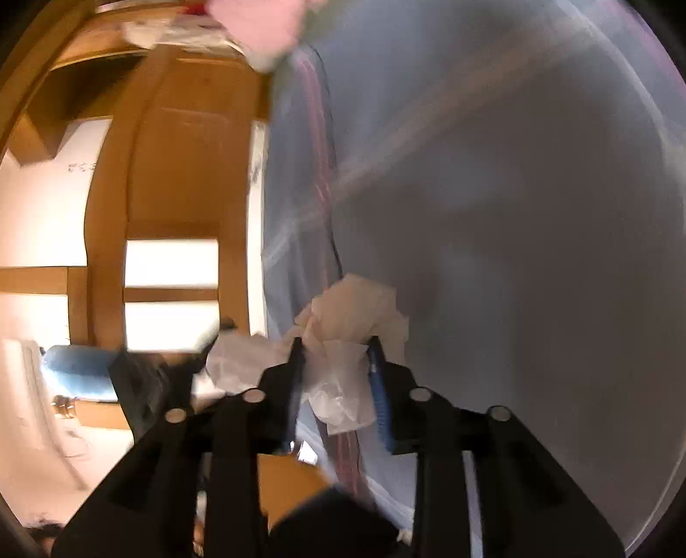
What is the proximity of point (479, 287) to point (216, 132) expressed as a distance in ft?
2.425

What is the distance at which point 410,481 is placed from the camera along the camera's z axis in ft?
0.554

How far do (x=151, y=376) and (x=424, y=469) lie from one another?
288 mm

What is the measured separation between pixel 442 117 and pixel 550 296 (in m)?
0.130

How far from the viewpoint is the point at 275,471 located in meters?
0.566

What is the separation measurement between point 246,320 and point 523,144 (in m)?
0.600

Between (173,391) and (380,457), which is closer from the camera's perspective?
(173,391)

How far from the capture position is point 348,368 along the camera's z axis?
111mm

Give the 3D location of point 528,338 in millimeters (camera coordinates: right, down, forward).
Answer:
(92, 30, 107)

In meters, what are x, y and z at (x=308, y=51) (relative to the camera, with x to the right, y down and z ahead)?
(-0.062, -0.423, 0.359)

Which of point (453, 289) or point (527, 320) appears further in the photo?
point (453, 289)

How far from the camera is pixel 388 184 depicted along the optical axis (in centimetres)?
20.1

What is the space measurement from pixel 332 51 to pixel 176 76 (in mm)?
641

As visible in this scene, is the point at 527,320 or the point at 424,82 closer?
the point at 527,320

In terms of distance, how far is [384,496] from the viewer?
192 millimetres

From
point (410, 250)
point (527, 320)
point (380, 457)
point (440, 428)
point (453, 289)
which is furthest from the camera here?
point (380, 457)

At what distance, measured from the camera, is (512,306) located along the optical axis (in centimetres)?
11.7

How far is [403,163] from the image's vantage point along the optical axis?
185mm

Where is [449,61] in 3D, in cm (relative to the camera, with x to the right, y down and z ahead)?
(7.6, -15.3, 13.1)

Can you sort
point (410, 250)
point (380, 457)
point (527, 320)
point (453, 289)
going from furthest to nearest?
point (380, 457)
point (410, 250)
point (453, 289)
point (527, 320)

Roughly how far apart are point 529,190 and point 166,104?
33.81 inches

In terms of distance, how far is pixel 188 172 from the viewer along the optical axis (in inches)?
21.69

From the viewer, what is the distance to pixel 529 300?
0.356ft
